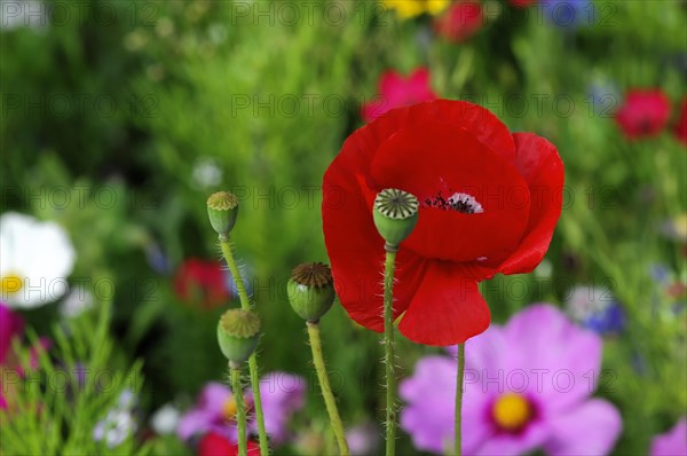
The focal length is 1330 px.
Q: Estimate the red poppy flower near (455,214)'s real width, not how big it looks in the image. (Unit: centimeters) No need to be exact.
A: Something like 7cm.
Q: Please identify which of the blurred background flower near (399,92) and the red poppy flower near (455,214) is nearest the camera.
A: The red poppy flower, I think.
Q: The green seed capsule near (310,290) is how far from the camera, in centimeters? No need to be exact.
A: Around 35cm.
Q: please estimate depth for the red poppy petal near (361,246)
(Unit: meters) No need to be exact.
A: Maybe 0.36m.
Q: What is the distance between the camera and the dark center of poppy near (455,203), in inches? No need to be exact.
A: Approximately 15in.
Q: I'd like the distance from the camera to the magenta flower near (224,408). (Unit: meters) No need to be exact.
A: Approximately 0.65m.
